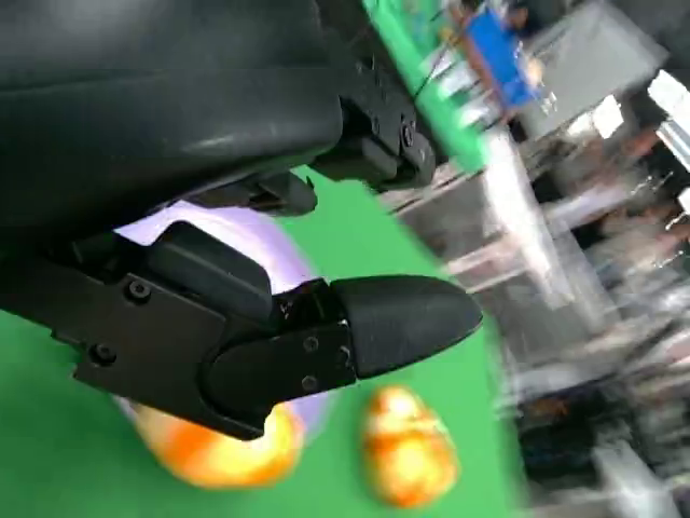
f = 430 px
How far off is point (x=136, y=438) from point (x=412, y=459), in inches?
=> 9.0 inches
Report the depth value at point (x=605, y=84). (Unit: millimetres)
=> 1250 millimetres
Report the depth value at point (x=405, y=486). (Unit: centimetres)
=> 35.2 centimetres
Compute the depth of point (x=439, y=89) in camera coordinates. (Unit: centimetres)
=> 96.9 centimetres
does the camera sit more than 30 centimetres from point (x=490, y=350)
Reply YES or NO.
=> YES
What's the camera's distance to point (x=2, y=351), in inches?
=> 7.9 inches
